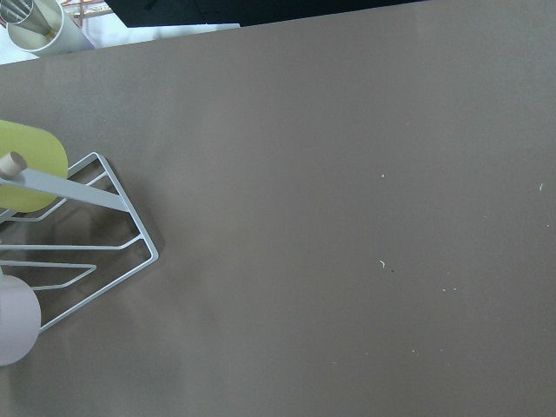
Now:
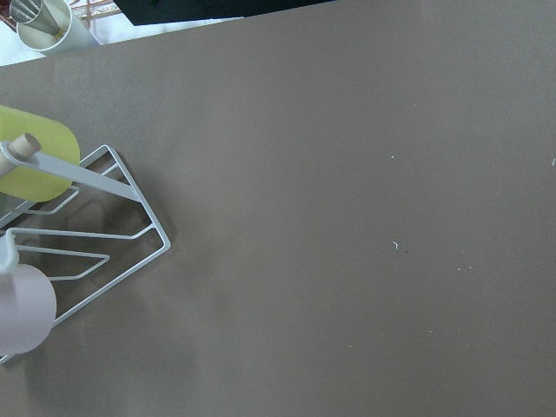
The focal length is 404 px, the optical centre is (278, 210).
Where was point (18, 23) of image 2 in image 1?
[8, 23]
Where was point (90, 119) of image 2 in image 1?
[80, 124]
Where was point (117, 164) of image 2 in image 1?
[106, 173]
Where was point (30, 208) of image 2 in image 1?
[14, 215]
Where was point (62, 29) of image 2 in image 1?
[54, 30]
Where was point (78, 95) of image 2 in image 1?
[68, 100]
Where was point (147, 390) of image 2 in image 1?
[131, 400]
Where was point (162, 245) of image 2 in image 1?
[149, 256]
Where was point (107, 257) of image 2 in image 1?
[93, 267]
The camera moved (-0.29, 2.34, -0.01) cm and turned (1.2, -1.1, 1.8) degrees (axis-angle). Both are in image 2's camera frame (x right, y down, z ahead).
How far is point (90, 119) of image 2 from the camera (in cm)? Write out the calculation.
In image 1: (80, 124)
Lens distortion: small
Corrected for the turn = (80, 124) rotated by (-1.2, 1.1, -1.8) degrees = (88, 140)
Parallax in y = 140 - 119 = 21 px
Pixels from centre = 140 - 210 = -70 px
Depth = (focal length * move down - pixels from centre * move ahead) / parallax = (404 * 2.34 - (-70) * (-0.01)) / 21 = (945.36 - 0.7) / 21 = 944.66 / 21 = 45.0 cm
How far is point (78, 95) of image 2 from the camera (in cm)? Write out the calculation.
In image 1: (68, 100)
Lens distortion: small
Corrected for the turn = (68, 100) rotated by (-1.2, 1.1, -1.8) degrees = (76, 116)
Parallax in y = 116 - 95 = 21 px
Pixels from centre = 116 - 210 = -94 px
Depth = (focal length * move down - pixels from centre * move ahead) / parallax = (404 * 2.34 - (-94) * (-0.01)) / 21 = (945.36 - 0.94) / 21 = 944.42 / 21 = 45.0 cm
